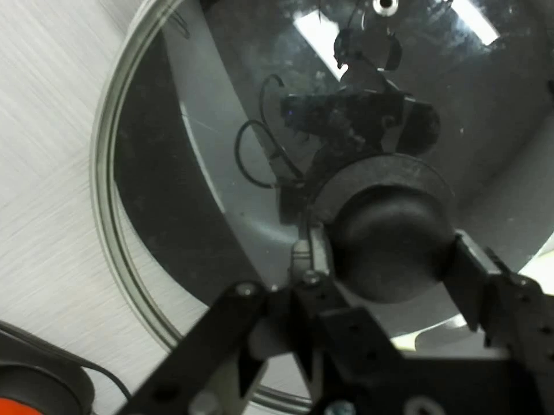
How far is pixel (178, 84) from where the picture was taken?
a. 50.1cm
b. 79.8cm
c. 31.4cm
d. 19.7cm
d. 19.7cm
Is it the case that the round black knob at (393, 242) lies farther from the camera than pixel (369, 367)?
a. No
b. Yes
b. Yes
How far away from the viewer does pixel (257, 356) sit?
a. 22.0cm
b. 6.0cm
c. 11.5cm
c. 11.5cm
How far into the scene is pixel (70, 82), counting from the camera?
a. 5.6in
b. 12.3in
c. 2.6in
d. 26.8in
b. 12.3in
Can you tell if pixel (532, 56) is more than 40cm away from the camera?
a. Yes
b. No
b. No
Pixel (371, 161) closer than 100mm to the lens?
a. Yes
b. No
b. No
